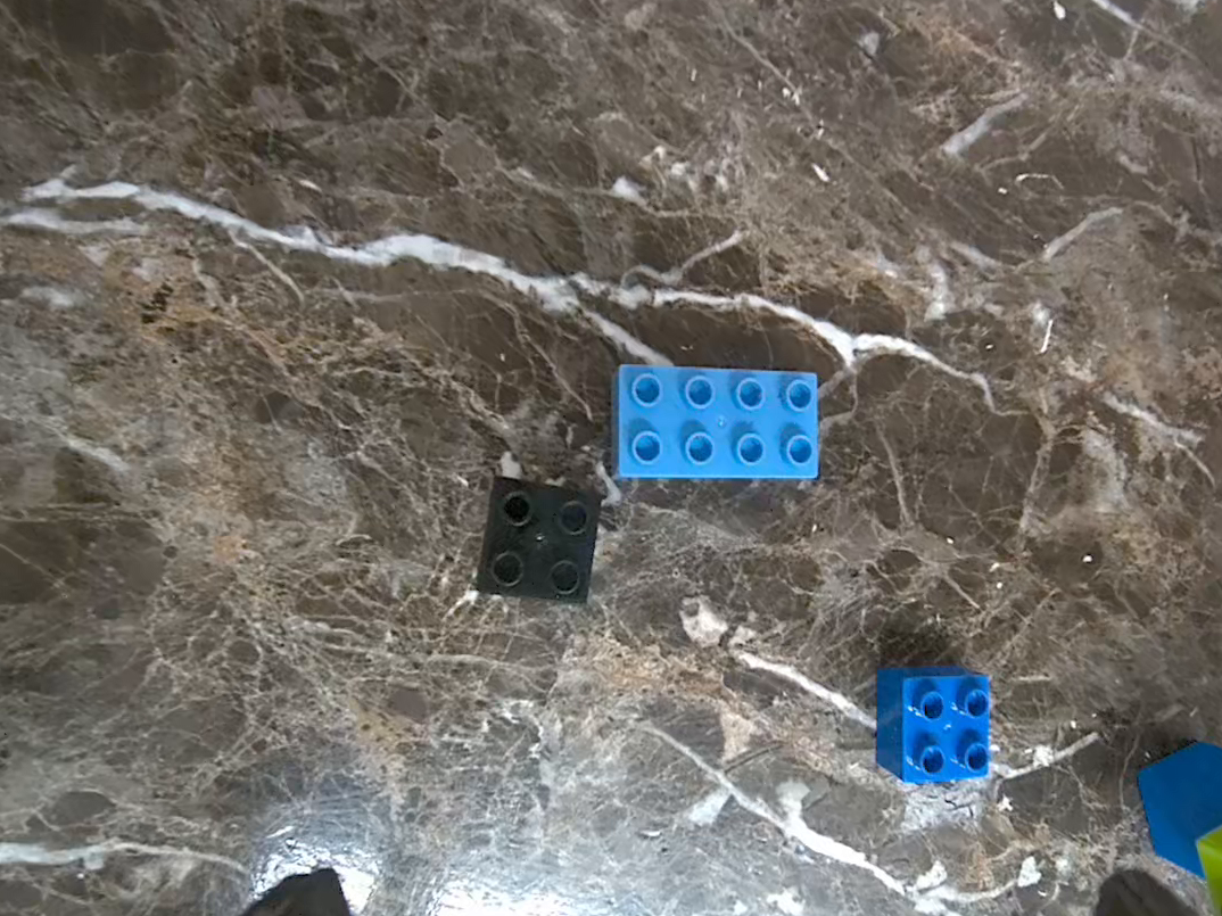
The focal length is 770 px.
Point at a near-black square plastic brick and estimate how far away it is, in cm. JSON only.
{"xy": [536, 559], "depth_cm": 22.0}
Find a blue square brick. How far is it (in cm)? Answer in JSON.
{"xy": [1204, 782], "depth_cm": 27.5}
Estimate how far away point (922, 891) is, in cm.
26.8
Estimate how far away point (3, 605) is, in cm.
20.5
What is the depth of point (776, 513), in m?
0.260
